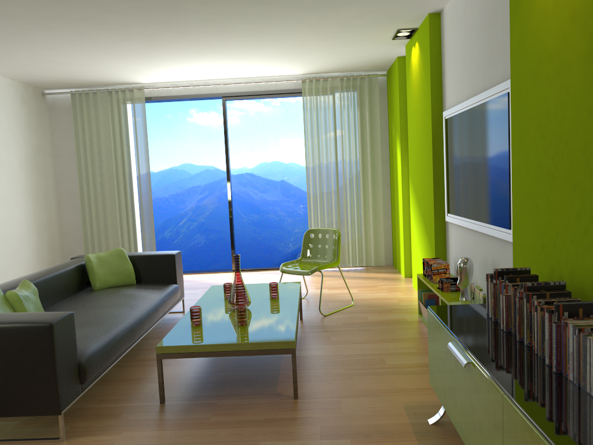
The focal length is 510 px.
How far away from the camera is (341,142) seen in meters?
6.87

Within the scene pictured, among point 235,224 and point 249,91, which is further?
point 235,224

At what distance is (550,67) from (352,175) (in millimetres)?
4697

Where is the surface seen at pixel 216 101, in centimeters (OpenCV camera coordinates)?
(-204, -307, 1304)

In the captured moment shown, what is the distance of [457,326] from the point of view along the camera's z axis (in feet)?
7.55

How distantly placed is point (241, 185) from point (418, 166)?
8.55 metres

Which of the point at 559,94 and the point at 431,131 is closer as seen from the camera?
the point at 559,94

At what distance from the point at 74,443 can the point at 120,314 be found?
1.21 m

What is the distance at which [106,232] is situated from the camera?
7.12 meters

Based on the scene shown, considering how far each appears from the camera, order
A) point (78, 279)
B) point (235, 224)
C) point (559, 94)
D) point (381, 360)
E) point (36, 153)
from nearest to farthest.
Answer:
1. point (559, 94)
2. point (381, 360)
3. point (78, 279)
4. point (36, 153)
5. point (235, 224)

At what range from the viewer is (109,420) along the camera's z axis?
282 centimetres

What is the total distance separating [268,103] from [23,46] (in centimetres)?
861

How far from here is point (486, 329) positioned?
223 cm

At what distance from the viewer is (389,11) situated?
433 centimetres

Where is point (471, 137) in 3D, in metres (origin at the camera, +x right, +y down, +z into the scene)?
(1.24, -0.61, 3.66)

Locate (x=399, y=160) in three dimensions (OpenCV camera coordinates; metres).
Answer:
(1.25, -0.75, 6.21)

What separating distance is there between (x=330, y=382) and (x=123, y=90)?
527 centimetres

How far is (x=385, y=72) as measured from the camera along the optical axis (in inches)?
272

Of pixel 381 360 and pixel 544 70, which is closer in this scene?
pixel 544 70

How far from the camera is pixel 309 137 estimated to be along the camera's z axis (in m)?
6.89

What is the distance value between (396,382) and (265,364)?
0.93 meters

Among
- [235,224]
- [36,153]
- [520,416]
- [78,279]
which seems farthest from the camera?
[235,224]

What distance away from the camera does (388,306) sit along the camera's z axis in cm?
494
